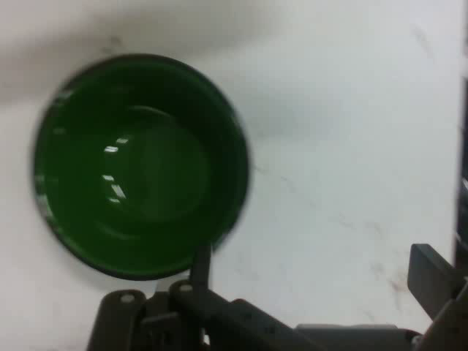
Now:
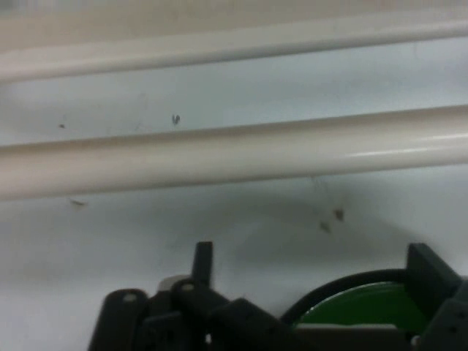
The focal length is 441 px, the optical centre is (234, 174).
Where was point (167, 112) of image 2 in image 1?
out of view
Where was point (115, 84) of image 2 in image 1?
out of view
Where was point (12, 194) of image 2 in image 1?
out of view
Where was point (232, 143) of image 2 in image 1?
out of view
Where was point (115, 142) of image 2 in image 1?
out of view
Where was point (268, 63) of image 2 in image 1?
out of view
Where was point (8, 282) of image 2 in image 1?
out of view
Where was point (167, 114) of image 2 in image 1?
out of view
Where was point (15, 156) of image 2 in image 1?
out of view
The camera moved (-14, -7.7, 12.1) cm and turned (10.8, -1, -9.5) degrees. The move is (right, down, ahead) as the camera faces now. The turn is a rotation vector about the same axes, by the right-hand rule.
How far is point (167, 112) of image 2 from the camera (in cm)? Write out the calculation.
Same point in image 1: out of view, so can't triangulate
Depth: about 30.6 cm
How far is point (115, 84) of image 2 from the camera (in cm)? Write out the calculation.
Same point in image 1: out of view, so can't triangulate
Depth: about 31.4 cm
